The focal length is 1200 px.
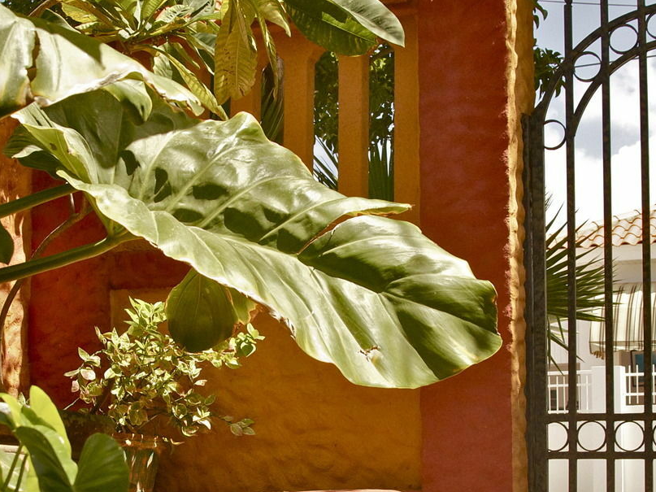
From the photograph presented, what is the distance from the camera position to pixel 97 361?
489 cm

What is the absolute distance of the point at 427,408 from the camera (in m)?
5.20

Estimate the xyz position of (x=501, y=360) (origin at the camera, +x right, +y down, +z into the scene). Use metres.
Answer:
(0.74, 0.49, 5.10)

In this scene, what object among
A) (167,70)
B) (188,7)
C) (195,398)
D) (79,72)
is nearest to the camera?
(79,72)

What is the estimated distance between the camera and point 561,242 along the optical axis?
6.46 m

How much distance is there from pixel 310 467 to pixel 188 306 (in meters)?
3.87

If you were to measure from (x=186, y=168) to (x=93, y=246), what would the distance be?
0.43ft

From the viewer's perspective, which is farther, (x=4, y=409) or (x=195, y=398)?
(x=195, y=398)

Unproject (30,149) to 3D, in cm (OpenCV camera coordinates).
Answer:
(-31, -10, 127)

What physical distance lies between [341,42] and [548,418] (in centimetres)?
365

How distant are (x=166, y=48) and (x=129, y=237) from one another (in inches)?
47.6

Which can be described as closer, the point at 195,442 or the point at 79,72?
the point at 79,72

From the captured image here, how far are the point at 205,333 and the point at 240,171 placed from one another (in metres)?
0.36

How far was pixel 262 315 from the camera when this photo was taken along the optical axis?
5.51 metres

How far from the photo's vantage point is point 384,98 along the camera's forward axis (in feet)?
30.4

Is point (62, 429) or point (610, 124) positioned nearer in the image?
point (62, 429)

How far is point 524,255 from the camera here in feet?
18.1

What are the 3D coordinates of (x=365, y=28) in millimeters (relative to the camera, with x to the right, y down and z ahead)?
(60, -349, 1980)

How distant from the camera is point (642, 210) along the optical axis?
5623 mm

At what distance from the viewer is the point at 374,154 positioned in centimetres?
666

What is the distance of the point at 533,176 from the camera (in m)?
5.59

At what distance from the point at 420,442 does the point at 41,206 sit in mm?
2182

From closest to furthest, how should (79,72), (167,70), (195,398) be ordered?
1. (79,72)
2. (167,70)
3. (195,398)
